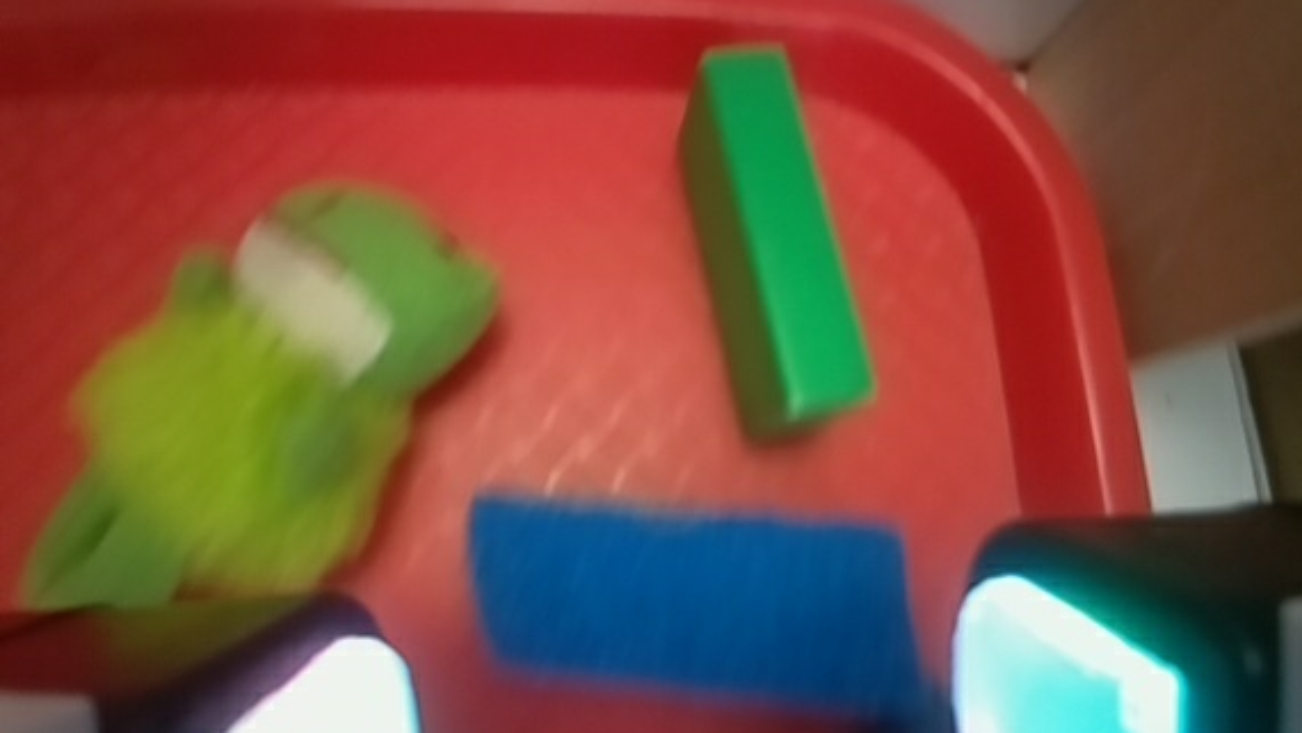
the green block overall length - 2.5 inches.
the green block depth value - 4.4 inches.
